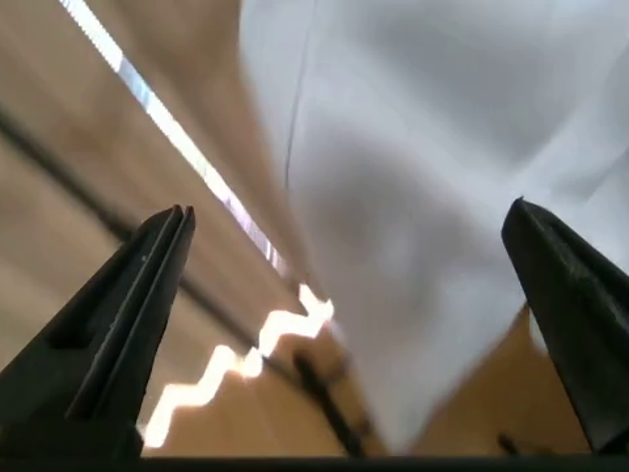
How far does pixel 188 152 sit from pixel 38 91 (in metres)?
0.244

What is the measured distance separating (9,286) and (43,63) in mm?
441

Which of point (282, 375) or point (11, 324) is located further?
point (282, 375)

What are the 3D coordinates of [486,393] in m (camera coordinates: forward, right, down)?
(1.024, 0.415, 0.382)

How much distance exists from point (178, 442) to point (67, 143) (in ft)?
3.013

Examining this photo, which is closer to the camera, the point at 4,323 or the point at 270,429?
the point at 4,323

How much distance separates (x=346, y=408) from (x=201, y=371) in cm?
44.3

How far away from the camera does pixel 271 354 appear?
127.8cm

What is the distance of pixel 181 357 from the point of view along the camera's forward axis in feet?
3.857

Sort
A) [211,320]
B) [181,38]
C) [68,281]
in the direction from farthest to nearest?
[211,320] → [68,281] → [181,38]

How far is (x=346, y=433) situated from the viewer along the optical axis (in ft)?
3.513

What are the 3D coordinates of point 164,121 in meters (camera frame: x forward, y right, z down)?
(0.731, -0.260, -0.198)

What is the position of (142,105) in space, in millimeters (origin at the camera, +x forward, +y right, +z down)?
(701, -286, -216)

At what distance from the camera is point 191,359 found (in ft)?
3.952

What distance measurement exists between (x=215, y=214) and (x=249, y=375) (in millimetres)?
587

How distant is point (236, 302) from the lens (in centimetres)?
110.5

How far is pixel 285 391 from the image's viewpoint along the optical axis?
1198 millimetres

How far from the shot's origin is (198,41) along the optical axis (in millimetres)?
699

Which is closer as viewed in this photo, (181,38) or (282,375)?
(181,38)

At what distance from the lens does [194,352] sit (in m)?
1.194

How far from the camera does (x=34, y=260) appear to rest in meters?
0.799

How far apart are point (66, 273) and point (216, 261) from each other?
30.7 cm

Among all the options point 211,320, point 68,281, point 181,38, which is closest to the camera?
point 181,38
